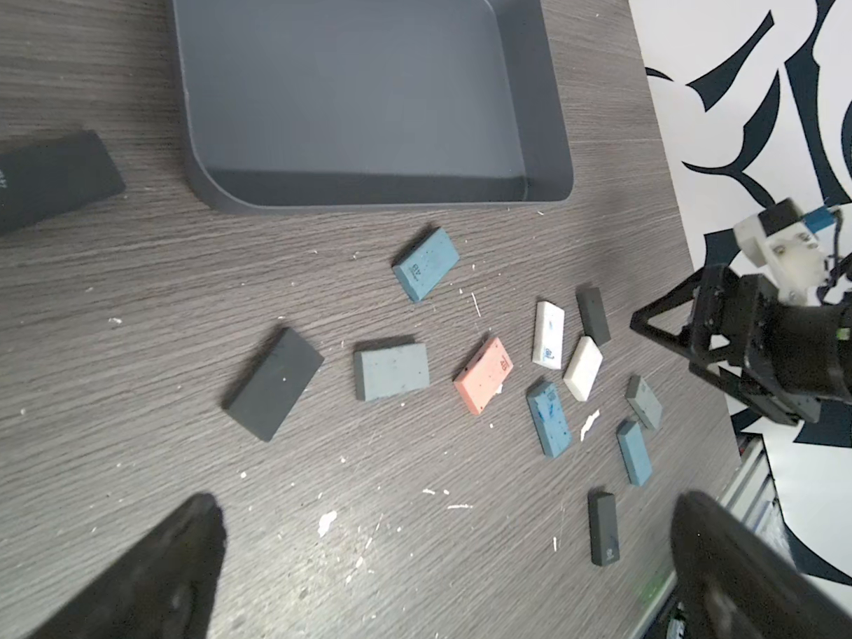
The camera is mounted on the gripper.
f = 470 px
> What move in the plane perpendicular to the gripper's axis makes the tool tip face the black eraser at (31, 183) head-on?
15.6 cm to the left, then 3.1 cm up.
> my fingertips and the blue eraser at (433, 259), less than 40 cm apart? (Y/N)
Y.
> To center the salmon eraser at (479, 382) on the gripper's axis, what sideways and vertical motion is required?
2.8 cm to the right, then 12.0 cm down.
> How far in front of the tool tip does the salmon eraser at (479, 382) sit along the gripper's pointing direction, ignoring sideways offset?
17.9 cm.
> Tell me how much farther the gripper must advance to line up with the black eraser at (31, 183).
11.0 cm.
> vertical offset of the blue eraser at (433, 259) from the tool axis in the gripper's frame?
4.9 cm down.
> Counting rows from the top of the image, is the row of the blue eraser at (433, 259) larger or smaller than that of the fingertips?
Smaller.
